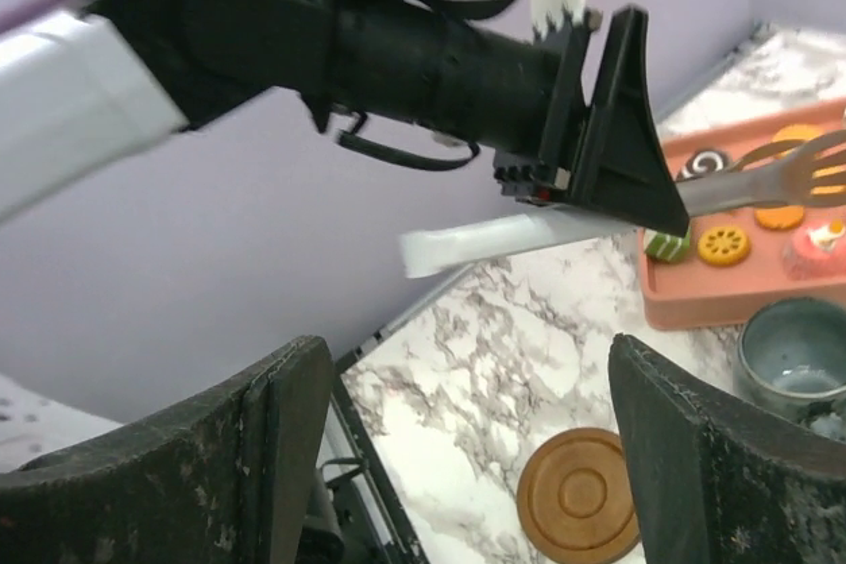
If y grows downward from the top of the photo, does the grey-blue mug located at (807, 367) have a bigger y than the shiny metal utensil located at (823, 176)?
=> Yes.
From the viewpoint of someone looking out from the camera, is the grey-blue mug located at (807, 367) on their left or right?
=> Right.
